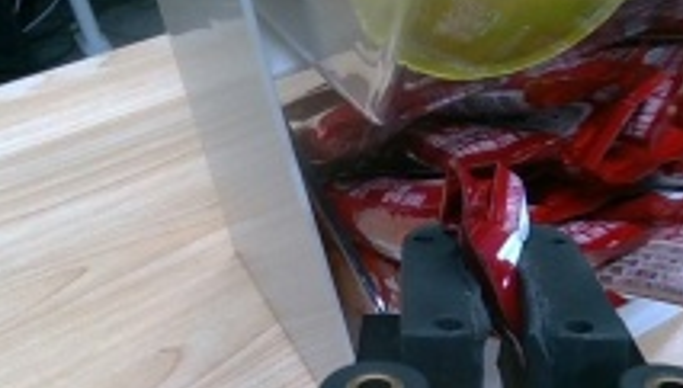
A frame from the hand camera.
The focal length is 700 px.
Tell me how far into the scene point <437, 363> sits, measured from the camera.
Answer:
7.8 centimeters
Which object lies further away from the lens, point <136, 181> or point <678, 232>?
Answer:
Point <136, 181>
Find the distance between point <101, 296> and the camera.
Answer:
28.3 centimeters
